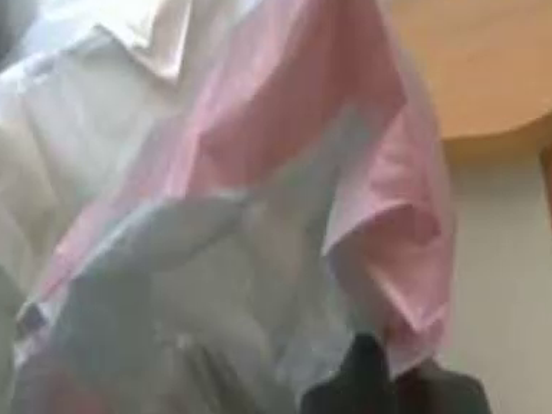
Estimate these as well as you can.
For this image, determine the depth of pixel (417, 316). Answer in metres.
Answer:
Roughly 0.13 m.
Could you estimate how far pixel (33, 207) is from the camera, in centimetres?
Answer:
51 cm, roughly.
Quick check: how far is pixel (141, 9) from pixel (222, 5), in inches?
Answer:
Close to 5 in.
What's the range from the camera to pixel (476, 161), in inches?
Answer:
The depth is 14 in.
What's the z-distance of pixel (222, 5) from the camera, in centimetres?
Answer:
About 79 cm from the camera.
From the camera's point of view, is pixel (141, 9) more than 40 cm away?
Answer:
Yes.
